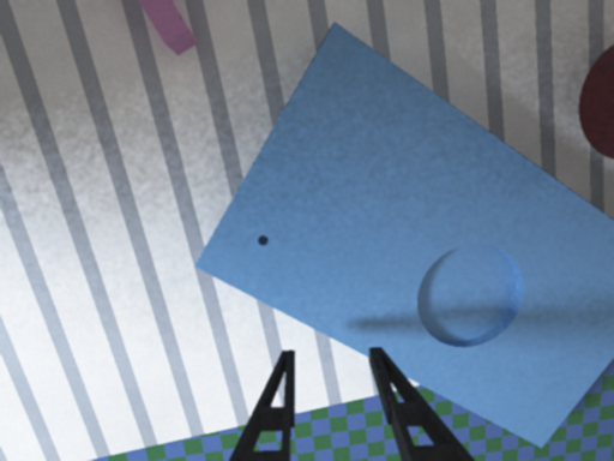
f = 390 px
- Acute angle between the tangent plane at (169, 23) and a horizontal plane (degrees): 0
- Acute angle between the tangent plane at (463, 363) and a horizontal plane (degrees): 0
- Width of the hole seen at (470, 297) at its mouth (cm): 5
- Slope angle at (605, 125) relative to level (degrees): 83
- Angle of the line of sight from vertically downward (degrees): 14
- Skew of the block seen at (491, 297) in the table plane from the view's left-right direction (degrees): 31
